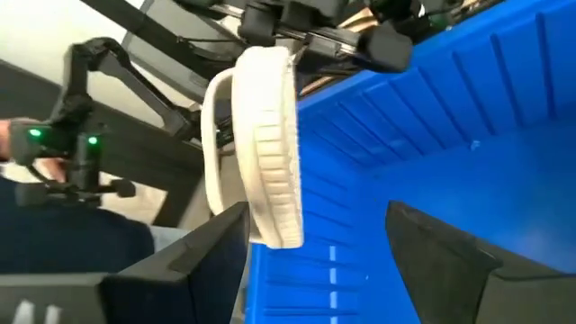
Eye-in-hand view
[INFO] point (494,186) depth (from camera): 366 millimetres.
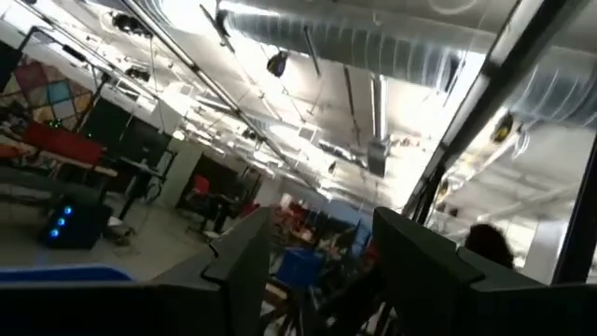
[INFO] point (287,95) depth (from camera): 4800 millimetres.
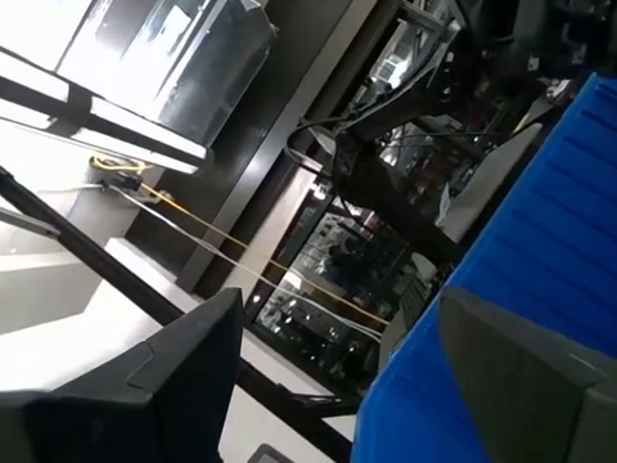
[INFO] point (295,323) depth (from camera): 3665 millimetres.
